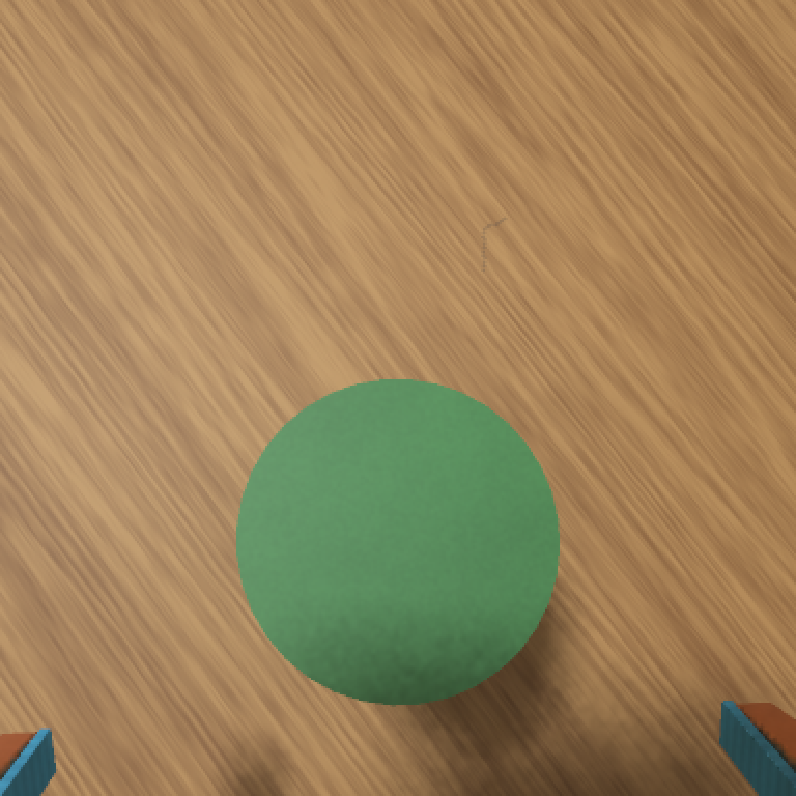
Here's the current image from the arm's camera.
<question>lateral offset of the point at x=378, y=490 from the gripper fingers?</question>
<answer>left by 1 millimetre</answer>
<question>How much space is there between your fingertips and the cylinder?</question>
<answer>23 millimetres</answer>
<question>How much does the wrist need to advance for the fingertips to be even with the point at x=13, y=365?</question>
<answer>86 millimetres</answer>
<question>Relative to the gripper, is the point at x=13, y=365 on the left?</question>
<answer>yes</answer>
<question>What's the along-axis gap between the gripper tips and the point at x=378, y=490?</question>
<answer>11 millimetres</answer>
